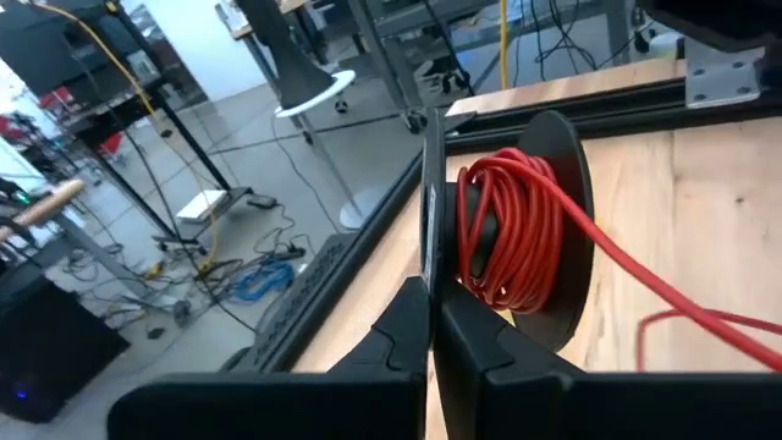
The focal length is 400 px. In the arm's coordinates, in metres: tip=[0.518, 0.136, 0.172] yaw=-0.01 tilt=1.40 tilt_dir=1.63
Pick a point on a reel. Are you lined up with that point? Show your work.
Reel: at (538, 220)
Going straight down, the gripper lands: below the image
Error right in the image ≈ 0.034 m
Error up in the image ≈ 0.007 m
Image right, in the arm's axes = (cos(yaw), sin(yaw)) = (cos(-0.01), sin(-0.01)) = (1.000, -0.010)
Image up, in the arm's axes = (-sin(yaw), cos(yaw)) = (0.010, 1.000)
Move = error right · image right + error up · image up = 0.034 · (1.000, -0.010) + 0.007 · (0.010, 1.000) = (0.034, 0.007) m
New position = tip + move = (0.518, 0.136) + (0.034, 0.007) = (0.552, 0.143) m
Distance to move = √(0.034² + 0.007²) = 0.035 m
Lined up (within 0.02 m)? 0.035 ≥ 0.02, so no
